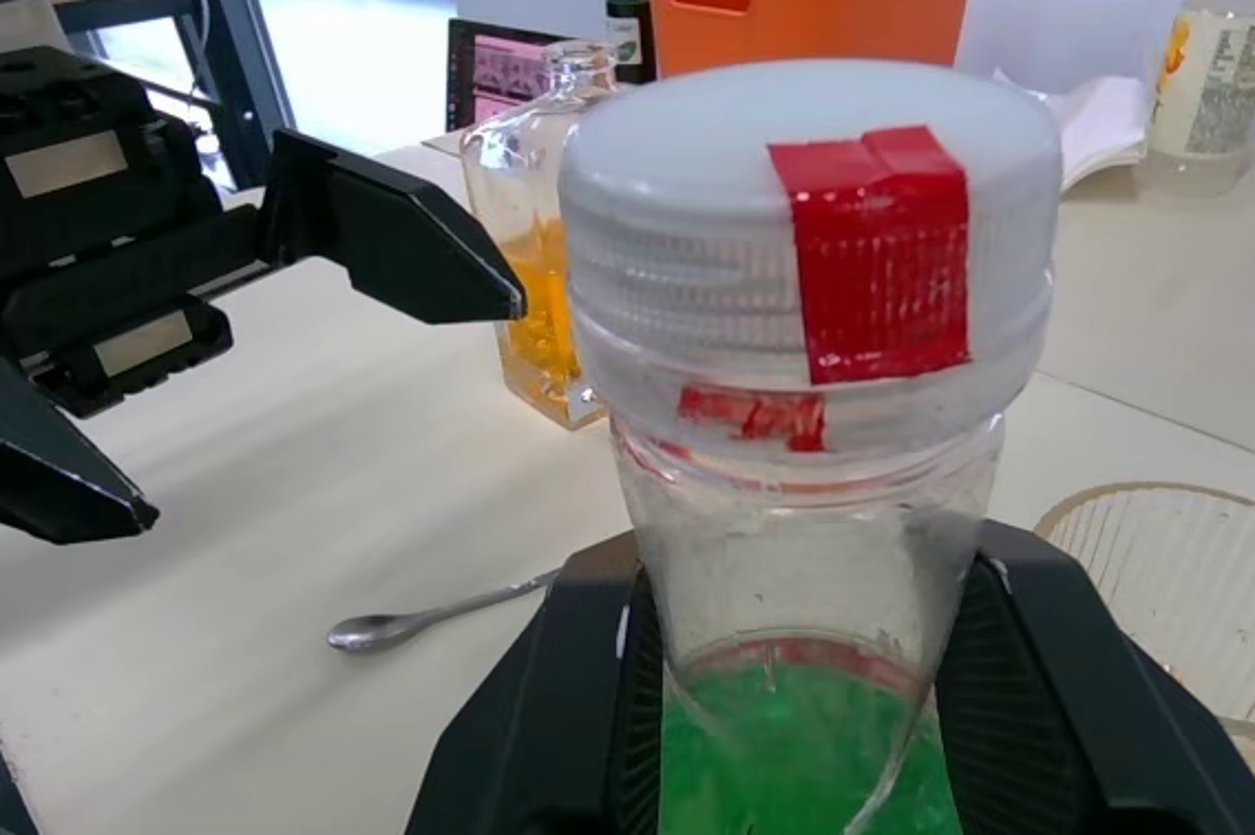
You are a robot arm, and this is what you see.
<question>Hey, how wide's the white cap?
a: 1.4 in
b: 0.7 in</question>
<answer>a</answer>
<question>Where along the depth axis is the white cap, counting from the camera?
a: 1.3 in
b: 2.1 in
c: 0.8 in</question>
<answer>b</answer>
